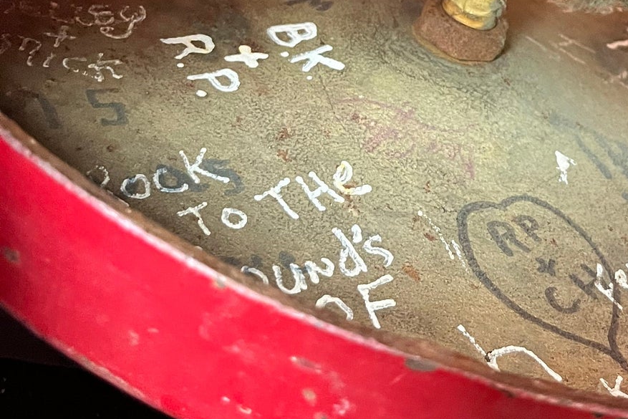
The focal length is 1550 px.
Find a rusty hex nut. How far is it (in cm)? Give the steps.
Position in the image: (457, 36)
Opposite edges: (415, 21), (500, 51)
Size in the image = √((500 - 415)² + (51 - 21)²) = 90 px
True size ≈ 2.4 cm
Depth = focal length × true size / size in the image = 1550 × 2.4 / 90 = 41.3 cm
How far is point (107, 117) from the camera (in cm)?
35.9
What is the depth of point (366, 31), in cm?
41.6
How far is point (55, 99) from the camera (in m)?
0.36
